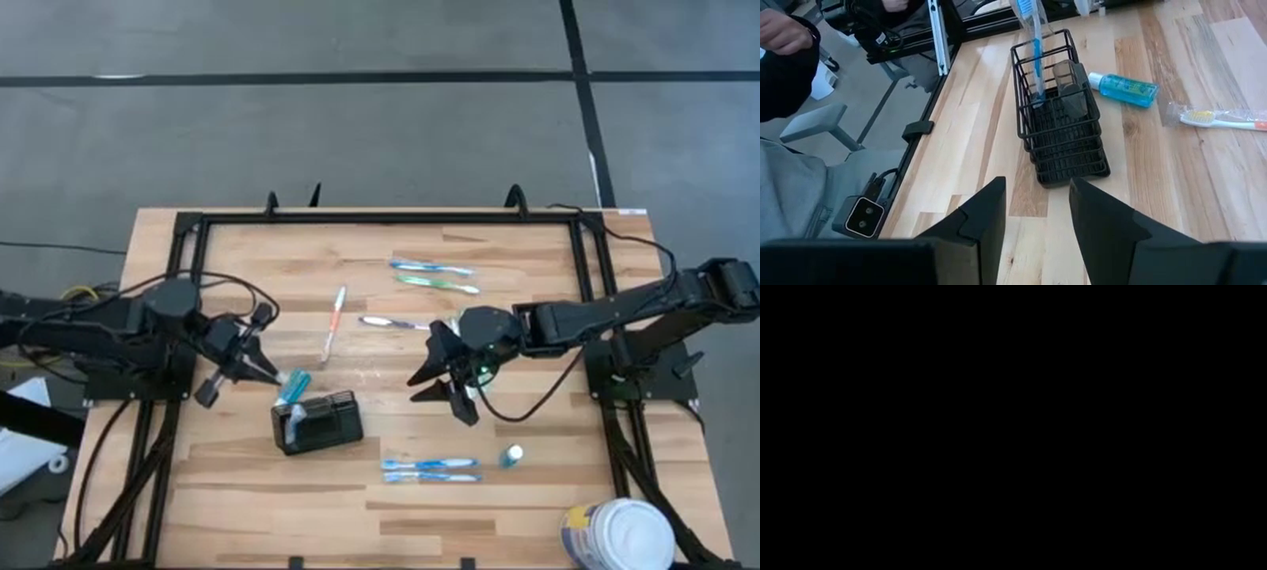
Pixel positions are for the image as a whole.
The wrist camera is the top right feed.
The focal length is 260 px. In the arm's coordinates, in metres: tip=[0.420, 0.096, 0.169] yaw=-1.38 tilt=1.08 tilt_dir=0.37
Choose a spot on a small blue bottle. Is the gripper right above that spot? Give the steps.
Small blue bottle: at (1126, 88)
Where the gripper would land: (1087, 276)
Offset right in the image: about 0.090 m
Offset up in the image: about 0.210 m
Image right, in the arm's axes = (cos(yaw), sin(yaw)) = (cos(-1.38), sin(-1.38)) = (0.190, -0.982)
Image up, in the arm's axes = (-sin(yaw), cos(yaw)) = (0.982, 0.190)
Move = offset right * image right + offset up * image up = 0.090 * (0.190, -0.982) + 0.210 * (0.982, 0.190) = (0.223, -0.048) m
New position = tip + move = (0.420, 0.096) + (0.223, -0.048) = (0.643, 0.048) m
Length of the move = sqrt(0.223^2 + (-0.048)^2) = 0.228 m
Lined up (within 0.02 m)? 0.228 >= 0.02, so no
